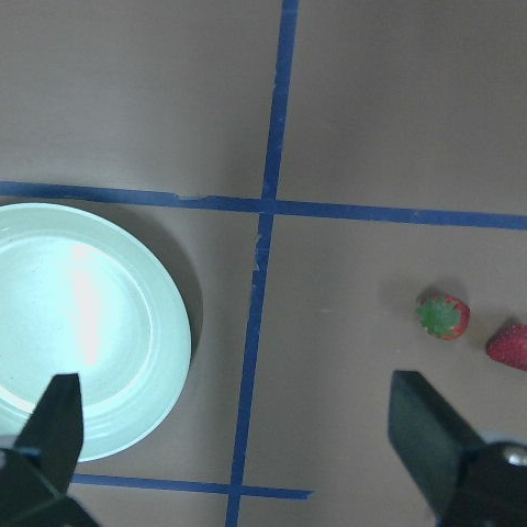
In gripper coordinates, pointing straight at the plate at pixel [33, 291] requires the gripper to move down.
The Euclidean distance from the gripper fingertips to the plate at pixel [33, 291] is 9.5 inches.
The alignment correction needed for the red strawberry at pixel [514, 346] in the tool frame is 7.9 inches right and 2.3 inches down.
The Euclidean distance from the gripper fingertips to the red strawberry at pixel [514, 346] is 11.1 inches.
